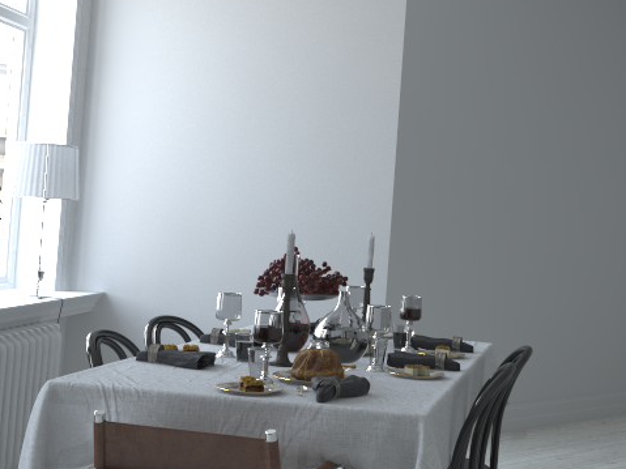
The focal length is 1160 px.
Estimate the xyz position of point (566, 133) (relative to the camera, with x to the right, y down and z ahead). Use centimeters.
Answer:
(175, -69, 787)

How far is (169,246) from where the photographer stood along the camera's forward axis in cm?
660

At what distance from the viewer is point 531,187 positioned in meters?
7.63

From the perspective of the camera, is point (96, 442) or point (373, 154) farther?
point (373, 154)

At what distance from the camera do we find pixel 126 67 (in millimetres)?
6561

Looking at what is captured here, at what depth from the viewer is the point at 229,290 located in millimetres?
6640

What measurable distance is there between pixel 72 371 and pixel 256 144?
1.61 meters

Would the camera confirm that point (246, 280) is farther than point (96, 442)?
Yes

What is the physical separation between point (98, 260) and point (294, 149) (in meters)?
1.25

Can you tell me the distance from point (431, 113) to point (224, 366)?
3.52 meters

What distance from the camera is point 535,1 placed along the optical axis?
754 cm

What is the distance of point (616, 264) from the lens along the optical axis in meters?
8.40

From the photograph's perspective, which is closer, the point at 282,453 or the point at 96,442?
the point at 96,442

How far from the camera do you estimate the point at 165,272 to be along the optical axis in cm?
661

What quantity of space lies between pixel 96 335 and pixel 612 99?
211 inches

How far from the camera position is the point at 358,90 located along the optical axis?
6.68m

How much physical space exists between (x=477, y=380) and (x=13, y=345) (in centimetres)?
217

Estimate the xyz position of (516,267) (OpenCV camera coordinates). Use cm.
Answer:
(134, 22, 757)

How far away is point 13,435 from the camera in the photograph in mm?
5377

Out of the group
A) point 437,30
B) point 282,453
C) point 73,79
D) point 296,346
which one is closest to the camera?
point 282,453

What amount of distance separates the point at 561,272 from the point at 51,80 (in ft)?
11.9

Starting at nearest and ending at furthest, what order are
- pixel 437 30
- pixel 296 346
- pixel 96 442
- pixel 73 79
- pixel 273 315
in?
pixel 96 442, pixel 273 315, pixel 296 346, pixel 73 79, pixel 437 30

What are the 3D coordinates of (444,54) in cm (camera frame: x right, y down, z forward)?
(80, -109, 695)
